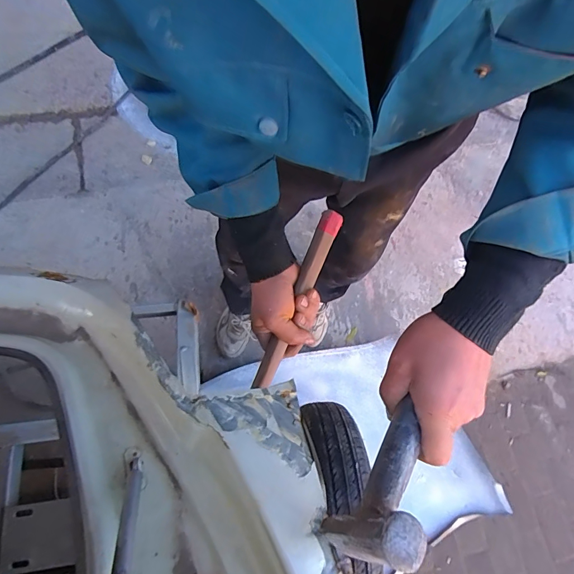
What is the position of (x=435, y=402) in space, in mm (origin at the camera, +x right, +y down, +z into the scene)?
(127, 98, 324)

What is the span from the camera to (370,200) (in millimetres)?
695

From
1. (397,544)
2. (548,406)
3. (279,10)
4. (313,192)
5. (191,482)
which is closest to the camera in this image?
(279,10)

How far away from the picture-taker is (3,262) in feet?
3.76

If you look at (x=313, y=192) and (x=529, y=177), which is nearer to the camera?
(x=529, y=177)

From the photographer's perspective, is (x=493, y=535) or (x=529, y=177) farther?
(x=493, y=535)

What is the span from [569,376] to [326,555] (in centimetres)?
151.2

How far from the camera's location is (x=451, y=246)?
142.8 centimetres

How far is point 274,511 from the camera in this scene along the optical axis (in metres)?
0.35

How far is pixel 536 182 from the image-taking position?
0.32 m

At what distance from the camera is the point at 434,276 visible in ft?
4.64

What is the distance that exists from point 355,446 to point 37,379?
993 mm

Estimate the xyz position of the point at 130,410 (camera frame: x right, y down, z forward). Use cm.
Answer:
(-18.2, 14.5, 45.4)

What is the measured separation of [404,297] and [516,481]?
28.20 inches

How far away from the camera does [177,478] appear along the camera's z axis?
0.41 metres

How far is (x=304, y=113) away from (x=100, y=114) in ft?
4.24

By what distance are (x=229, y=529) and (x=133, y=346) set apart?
221 millimetres

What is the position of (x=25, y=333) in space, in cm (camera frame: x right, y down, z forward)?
(-33.3, 6.0, 50.6)

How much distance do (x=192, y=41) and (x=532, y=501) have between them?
1.58 m

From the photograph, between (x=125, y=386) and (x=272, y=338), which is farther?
(x=272, y=338)

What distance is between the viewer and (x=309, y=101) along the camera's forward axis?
0.28 m

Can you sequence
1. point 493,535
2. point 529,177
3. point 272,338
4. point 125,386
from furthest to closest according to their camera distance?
point 493,535 → point 272,338 → point 125,386 → point 529,177

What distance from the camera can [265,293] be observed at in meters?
0.50
